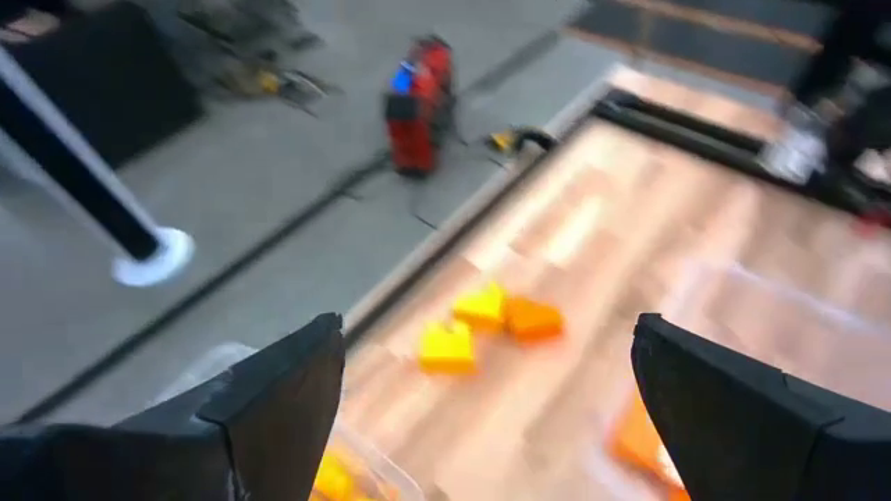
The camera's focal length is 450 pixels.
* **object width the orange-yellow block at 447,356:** 63 mm
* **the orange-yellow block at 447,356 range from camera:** 528 mm
